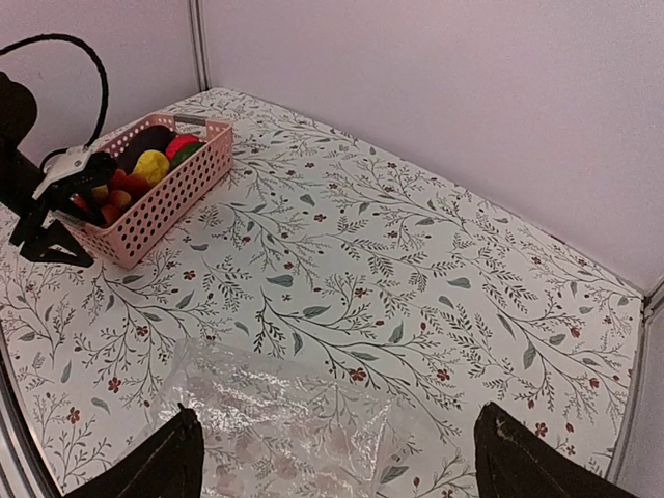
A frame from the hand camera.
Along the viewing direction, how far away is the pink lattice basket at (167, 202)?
45.4cm

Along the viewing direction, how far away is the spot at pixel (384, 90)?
59.7cm

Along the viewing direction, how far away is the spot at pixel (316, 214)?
51.6cm

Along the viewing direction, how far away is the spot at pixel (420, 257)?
46.1cm

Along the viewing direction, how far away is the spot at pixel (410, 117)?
59.5cm

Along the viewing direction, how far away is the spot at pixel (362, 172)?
59.6cm

